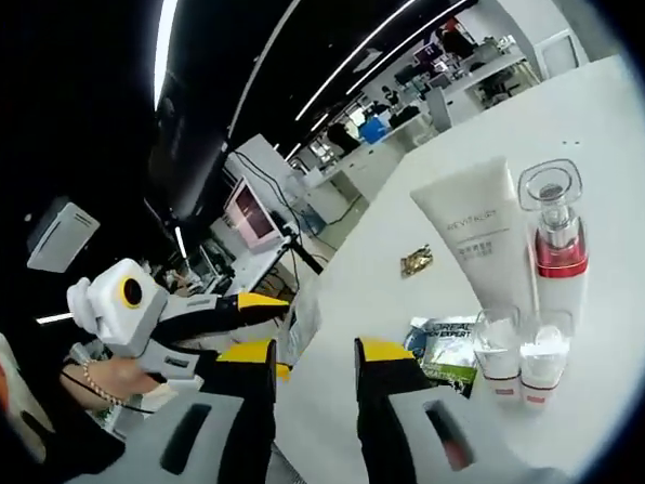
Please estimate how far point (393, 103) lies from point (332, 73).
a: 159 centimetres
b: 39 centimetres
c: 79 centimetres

a

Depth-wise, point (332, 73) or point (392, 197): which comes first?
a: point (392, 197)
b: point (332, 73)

a

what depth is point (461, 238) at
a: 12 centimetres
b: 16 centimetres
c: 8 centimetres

a

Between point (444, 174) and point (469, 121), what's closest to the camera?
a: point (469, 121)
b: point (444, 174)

b

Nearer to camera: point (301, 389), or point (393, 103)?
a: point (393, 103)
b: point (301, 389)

b

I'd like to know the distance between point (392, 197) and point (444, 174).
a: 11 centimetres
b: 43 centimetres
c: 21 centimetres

c

